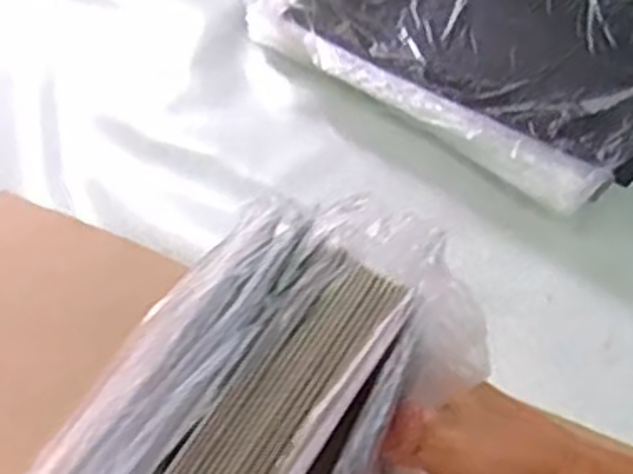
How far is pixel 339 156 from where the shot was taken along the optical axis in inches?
34.21

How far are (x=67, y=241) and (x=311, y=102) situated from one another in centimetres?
26.8

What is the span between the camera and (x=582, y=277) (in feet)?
2.579

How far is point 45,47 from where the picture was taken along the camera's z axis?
3.272 ft

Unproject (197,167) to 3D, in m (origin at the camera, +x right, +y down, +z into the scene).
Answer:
(-0.107, -0.063, 0.872)

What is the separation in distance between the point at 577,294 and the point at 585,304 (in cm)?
1.2

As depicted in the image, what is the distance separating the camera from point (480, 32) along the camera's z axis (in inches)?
35.71

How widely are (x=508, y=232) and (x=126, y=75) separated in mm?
423

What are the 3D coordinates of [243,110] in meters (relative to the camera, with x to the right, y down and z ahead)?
(-0.069, -0.121, 0.917)

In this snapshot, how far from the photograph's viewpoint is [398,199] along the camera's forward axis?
0.826m

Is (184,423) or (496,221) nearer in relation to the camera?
(184,423)

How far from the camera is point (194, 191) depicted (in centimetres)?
85.3

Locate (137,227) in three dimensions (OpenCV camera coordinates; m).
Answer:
(-0.151, -0.008, 0.822)

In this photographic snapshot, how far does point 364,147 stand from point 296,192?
0.083m

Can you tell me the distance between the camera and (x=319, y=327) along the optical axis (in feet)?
0.962

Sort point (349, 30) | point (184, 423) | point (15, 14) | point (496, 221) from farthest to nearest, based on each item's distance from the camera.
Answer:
point (15, 14) > point (349, 30) > point (496, 221) > point (184, 423)

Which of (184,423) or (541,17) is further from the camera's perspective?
(541,17)

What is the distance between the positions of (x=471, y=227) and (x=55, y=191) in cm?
36.8

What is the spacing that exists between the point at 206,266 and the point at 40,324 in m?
0.492

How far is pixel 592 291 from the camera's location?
777 mm

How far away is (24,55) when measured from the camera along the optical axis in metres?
0.989

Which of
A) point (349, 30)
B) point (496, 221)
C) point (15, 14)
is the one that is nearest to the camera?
point (496, 221)
